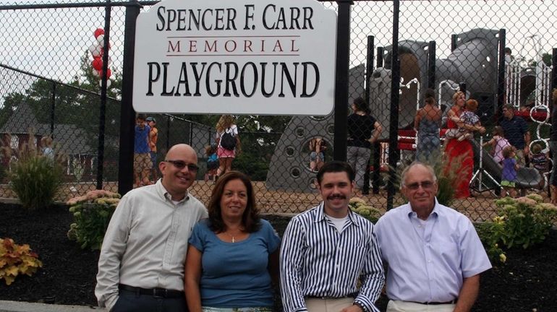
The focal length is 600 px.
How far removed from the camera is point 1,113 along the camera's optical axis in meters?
10.6

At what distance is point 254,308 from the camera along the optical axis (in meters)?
2.95

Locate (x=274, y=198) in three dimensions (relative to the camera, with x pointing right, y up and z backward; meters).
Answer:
(-0.06, -0.61, -8.56)

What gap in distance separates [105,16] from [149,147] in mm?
5569

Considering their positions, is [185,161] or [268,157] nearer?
[185,161]

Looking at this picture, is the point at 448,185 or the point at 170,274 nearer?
the point at 170,274

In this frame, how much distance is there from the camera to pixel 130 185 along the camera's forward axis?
14.1 feet

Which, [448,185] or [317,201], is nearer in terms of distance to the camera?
[448,185]

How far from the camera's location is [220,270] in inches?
116

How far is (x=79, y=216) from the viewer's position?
489 centimetres

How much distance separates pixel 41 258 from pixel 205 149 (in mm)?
11403

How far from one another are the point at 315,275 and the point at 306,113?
1.14 m

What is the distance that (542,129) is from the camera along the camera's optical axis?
17.7 m

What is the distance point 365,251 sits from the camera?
301cm

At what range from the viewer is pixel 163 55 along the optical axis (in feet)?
13.0

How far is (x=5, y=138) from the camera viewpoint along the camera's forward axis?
27.1 ft

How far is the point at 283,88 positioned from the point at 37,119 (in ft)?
29.2

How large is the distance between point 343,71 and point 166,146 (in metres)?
10.3

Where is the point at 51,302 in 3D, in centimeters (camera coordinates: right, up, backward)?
(-157, -102, -416)

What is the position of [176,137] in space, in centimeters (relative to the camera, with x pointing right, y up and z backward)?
(-253, 46, -1484)

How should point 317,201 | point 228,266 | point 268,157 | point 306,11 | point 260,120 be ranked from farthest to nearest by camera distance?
point 260,120
point 268,157
point 317,201
point 306,11
point 228,266

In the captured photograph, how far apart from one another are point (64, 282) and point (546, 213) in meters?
3.81

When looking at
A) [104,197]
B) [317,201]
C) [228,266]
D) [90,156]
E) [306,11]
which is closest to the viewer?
[228,266]
